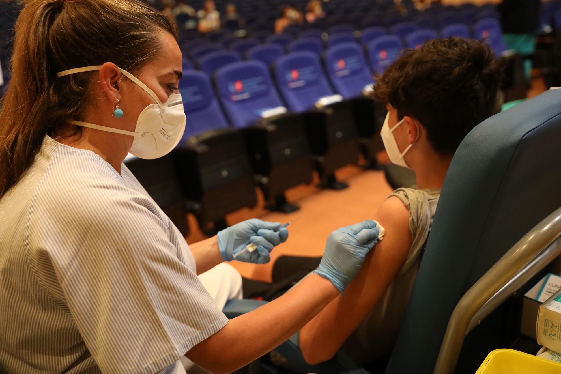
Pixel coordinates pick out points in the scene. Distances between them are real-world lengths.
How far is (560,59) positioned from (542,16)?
16.3 feet

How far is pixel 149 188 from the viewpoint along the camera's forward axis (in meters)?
2.61

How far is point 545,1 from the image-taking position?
9853 mm

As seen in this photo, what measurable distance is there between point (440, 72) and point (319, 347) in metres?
0.71

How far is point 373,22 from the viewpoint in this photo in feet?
23.2

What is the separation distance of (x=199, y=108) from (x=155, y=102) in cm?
260

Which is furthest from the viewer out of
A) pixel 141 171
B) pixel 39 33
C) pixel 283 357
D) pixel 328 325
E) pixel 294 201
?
pixel 294 201

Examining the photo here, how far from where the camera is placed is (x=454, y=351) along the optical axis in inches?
33.9

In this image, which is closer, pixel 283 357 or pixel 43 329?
pixel 43 329

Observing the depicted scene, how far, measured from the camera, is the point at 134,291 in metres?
0.78

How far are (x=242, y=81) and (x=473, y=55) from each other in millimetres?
2892

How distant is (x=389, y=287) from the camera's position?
3.61 feet

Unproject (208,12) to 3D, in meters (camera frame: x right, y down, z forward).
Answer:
(-1.41, -3.41, 8.83)

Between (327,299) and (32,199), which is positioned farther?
(327,299)

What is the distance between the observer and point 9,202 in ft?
2.86

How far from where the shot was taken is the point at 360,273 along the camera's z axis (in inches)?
41.8

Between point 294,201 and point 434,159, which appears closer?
point 434,159

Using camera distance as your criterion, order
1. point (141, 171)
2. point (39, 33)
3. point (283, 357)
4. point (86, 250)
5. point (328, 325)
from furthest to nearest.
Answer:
point (141, 171)
point (283, 357)
point (328, 325)
point (39, 33)
point (86, 250)

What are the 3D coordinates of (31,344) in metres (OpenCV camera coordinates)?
(-0.47, 0.30, 0.86)

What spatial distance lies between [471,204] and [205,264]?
2.80ft

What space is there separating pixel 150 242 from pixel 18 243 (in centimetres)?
24

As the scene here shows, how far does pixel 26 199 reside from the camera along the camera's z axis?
0.83 metres

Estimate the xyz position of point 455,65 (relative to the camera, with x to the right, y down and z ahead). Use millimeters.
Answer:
(407, -283, 1047)
